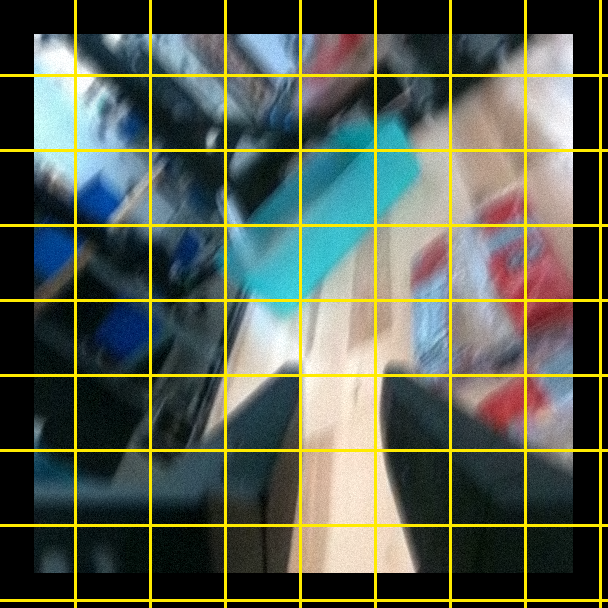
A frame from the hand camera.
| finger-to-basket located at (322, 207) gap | 17.1 inches |
